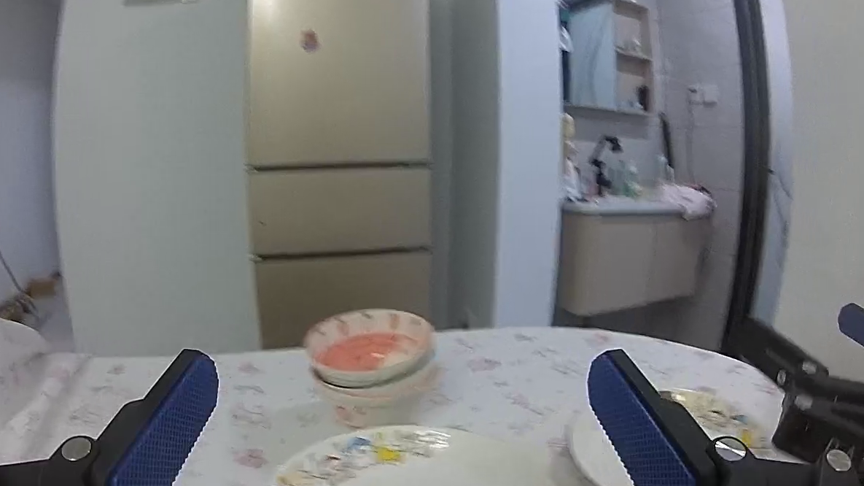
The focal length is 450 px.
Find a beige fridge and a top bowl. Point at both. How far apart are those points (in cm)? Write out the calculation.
Beige fridge: pixel (337, 103), depth ≈ 119.3 cm
Top bowl: pixel (365, 347), depth ≈ 46.1 cm
Offset in the image plane ≈ 47.7 cm
Depth offset = 119.3 - 46.1 = 73.2 cm
Distance = sqrt(offset in the image plane^2 + depth offset^2) = sqrt(47.7^2 + 73.2^2) = 87.4 cm
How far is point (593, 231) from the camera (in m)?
1.51
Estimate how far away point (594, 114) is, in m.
1.92
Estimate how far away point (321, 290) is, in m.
1.25
